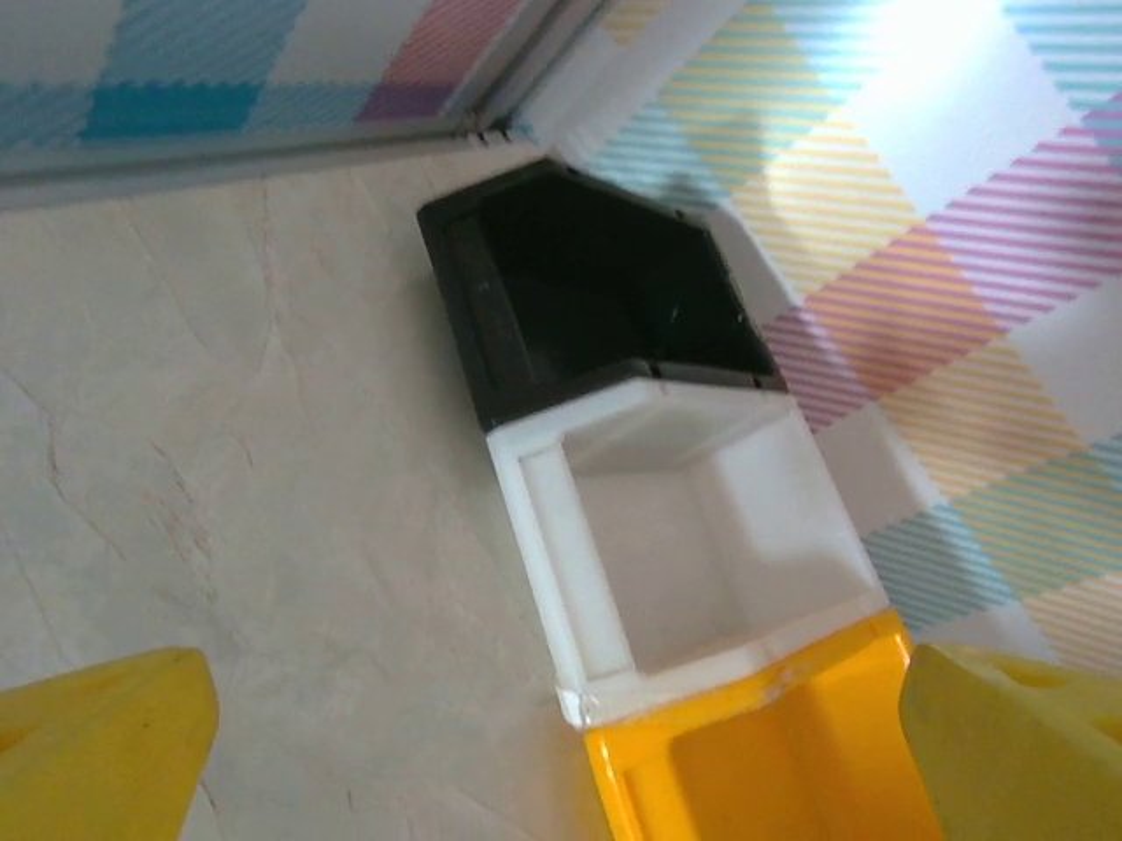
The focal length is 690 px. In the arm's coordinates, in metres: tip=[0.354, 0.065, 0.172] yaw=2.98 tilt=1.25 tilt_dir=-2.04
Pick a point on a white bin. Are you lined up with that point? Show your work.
White bin: pixel (691, 547)
Going straight down, the gripper lands at: (169, 824)
Error right in the picture ~ 0.231 m
Error up in the picture ~ 0.160 m
Picture right, in the arm's axes = (cos(yaw), sin(yaw)) = (cos(2.98), sin(2.98)) = (-0.987, 0.161)
Picture up, in the arm's axes = (-sin(yaw), cos(yaw)) = (-0.161, -0.987)
Move = error right * picture right + error up * picture up = 0.231 * (-0.987, 0.161) + 0.160 * (-0.161, -0.987) = (-0.254, -0.121) m
New position = tip + move = (0.354, 0.065) + (-0.254, -0.121) = (0.100, -0.056) m
Distance to move = sqrt((-0.254)**2 + (-0.121)**2) = 0.281 m
Lined up (within 0.02 m)? 0.281 >= 0.02, so no
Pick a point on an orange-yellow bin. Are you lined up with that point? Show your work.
Orange-yellow bin: pixel (789, 754)
Going straight down, the gripper lands at: (169, 824)
Error right in the picture ~ 0.288 m
Error up in the picture ~ 0.057 m
Picture right, in the arm's axes = (cos(yaw), sin(yaw)) = (cos(2.98), sin(2.98)) = (-0.987, 0.161)
Picture up, in the arm's axes = (-sin(yaw), cos(yaw)) = (-0.161, -0.987)
Move = error right * picture right + error up * picture up = 0.288 * (-0.987, 0.161) + 0.057 * (-0.161, -0.987) = (-0.293, -0.010) m
New position = tip + move = (0.354, 0.065) + (-0.293, -0.010) = (0.061, 0.055) m
Distance to move = sqrt((-0.293)**2 + (-0.010)**2) = 0.293 m
Lined up (within 0.02 m)? 0.293 >= 0.02, so no
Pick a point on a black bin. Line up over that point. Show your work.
Black bin: pixel (582, 288)
Going straight down, the gripper lands at: (169, 824)
Error right in the picture ~ 0.138 m
Error up in the picture ~ 0.300 m
Picture right, in the arm's axes = (cos(yaw), sin(yaw)) = (cos(2.98), sin(2.98)) = (-0.987, 0.161)
Picture up, in the arm's axes = (-sin(yaw), cos(yaw)) = (-0.161, -0.987)
Move = error right * picture right + error up * picture up = 0.138 * (-0.987, 0.161) + 0.300 * (-0.161, -0.987) = (-0.185, -0.274) m
New position = tip + move = (0.354, 0.065) + (-0.185, -0.274) = (0.169, -0.209) m
Distance to move = sqrt((-0.185)**2 + (-0.274)**2) = 0.331 m
Lined up before moving (within 0.02 m)? 0.331 >= 0.02, so no
